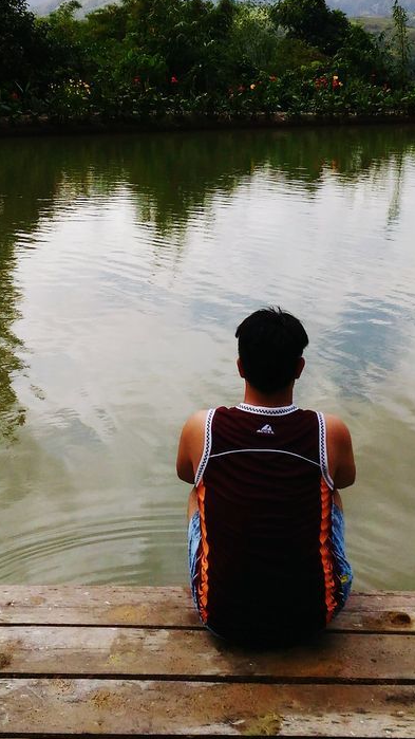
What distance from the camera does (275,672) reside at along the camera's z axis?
211 cm

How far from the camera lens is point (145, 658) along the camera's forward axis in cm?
218

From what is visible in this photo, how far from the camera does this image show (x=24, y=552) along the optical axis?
3401mm

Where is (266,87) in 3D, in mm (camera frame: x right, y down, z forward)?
(1678, -8032, 24687)

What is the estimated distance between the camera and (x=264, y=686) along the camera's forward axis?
2.07m

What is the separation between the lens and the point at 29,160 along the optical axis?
16.6 m

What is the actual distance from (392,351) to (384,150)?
15.2 meters

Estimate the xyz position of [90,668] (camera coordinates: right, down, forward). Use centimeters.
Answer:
(-27, 69, 216)

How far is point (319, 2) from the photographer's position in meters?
40.3

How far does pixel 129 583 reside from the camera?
126 inches

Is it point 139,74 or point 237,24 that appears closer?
point 139,74

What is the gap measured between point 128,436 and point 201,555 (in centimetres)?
219

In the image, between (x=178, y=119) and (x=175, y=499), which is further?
(x=178, y=119)

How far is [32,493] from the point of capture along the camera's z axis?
386 cm

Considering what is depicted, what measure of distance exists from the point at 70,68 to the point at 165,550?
70.6 feet

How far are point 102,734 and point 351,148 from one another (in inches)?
760

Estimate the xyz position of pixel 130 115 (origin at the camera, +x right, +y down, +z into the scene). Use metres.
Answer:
(-1.96, -6.43, 22.17)

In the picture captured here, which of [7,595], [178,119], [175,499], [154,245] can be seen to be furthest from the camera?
[178,119]

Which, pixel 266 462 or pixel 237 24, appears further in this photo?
pixel 237 24

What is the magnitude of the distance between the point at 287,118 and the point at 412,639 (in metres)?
23.8

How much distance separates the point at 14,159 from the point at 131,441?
13.4m

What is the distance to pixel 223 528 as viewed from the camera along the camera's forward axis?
2.14m

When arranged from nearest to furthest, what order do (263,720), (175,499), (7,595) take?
1. (263,720)
2. (7,595)
3. (175,499)
